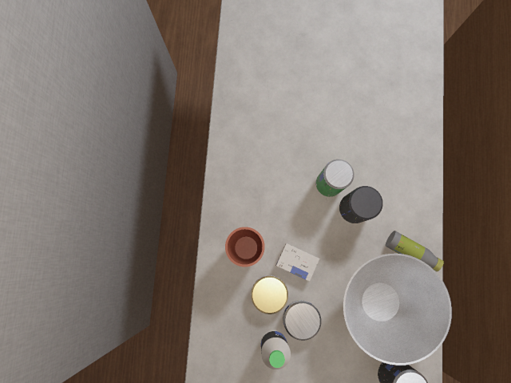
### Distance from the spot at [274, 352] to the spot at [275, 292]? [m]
0.15

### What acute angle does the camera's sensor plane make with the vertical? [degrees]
81

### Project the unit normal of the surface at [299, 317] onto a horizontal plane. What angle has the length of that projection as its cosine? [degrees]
90

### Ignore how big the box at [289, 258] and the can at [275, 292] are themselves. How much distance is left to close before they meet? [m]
0.02

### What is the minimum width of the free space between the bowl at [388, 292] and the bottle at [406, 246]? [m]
0.05

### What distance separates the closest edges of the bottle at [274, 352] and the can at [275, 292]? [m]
0.04

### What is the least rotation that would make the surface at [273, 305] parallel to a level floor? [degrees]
0

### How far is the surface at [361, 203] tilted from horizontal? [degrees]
0

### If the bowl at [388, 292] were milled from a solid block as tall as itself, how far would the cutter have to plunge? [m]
0.11

